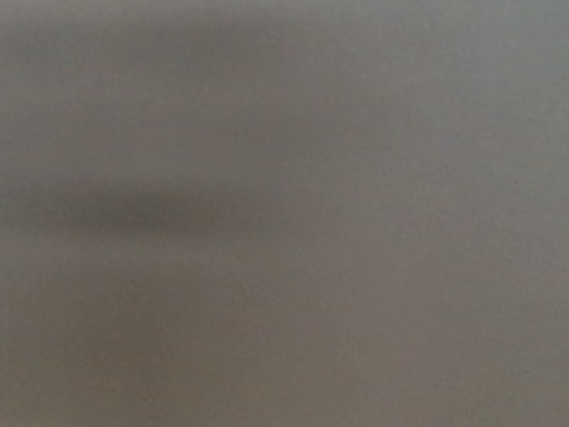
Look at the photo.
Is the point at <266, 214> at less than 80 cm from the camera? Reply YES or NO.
YES
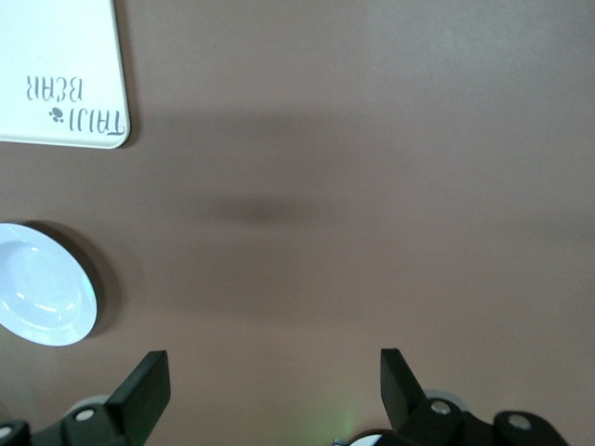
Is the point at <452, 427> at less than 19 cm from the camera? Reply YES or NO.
YES
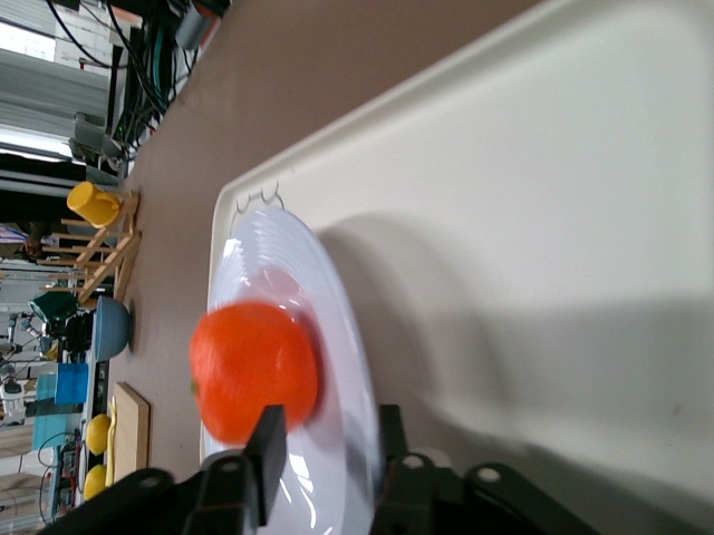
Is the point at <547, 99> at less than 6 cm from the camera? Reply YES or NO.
NO
